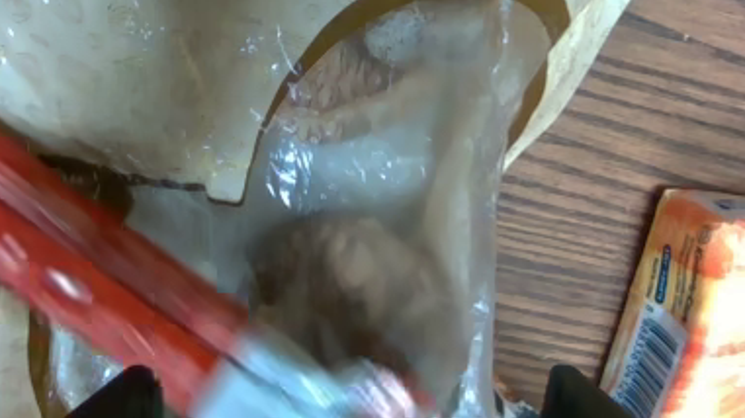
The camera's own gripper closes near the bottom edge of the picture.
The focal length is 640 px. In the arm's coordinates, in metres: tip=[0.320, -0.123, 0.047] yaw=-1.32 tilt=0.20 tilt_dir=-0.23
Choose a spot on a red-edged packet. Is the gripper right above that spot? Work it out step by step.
Red-edged packet: at (71, 293)
Where the gripper would land: (329, 335)
Gap right in the picture: about -0.046 m
Gap up in the picture: about 0.006 m
Picture right, in the arm's axes = (cos(yaw), sin(yaw)) = (cos(-1.32), sin(-1.32)) = (0.248, -0.969)
Picture up, in the arm's axes = (-sin(yaw), cos(yaw)) = (0.969, 0.248)
Move = gap right * picture right + gap up * picture up = -0.046 * (0.248, -0.969) + 0.006 * (0.969, 0.248) = (-0.006, 0.046) m
Target = tip + move = (0.320, -0.123) + (-0.006, 0.046) = (0.314, -0.077) m
Distance to move = sqrt((-0.006)^2 + 0.046^2) = 0.046 m
Lined up (within 0.02 m)? 0.046 >= 0.02, so no
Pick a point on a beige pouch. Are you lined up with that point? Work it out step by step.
Beige pouch: at (286, 81)
Where the gripper would land: (329, 335)
Gap right in the picture: about -0.007 m
Gap up in the picture: about 0.044 m
Picture right, in the arm's axes = (cos(yaw), sin(yaw)) = (cos(-1.32), sin(-1.32)) = (0.248, -0.969)
Picture up, in the arm's axes = (-sin(yaw), cos(yaw)) = (0.969, 0.248)
Move = gap right * picture right + gap up * picture up = -0.007 * (0.248, -0.969) + 0.044 * (0.969, 0.248) = (0.041, 0.018) m
Target = tip + move = (0.320, -0.123) + (0.041, 0.018) = (0.361, -0.105) m
Distance to move = sqrt(0.041^2 + 0.018^2) = 0.045 m
Lined up (within 0.02 m)? 0.045 >= 0.02, so no
